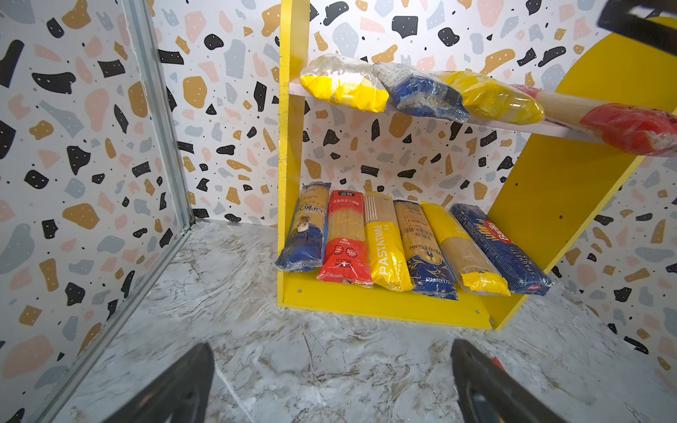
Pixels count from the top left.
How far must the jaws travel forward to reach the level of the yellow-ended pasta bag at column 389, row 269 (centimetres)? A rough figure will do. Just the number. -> 26
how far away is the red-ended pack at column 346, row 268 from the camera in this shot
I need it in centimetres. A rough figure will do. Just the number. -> 38
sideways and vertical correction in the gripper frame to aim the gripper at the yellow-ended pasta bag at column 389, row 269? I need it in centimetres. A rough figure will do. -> right: 10, then down: 16
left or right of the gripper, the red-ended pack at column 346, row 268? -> right
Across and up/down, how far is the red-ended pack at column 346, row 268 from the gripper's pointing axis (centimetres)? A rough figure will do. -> right: 2, then down: 15
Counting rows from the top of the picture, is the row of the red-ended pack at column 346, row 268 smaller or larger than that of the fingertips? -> smaller
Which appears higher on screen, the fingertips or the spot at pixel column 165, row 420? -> the fingertips
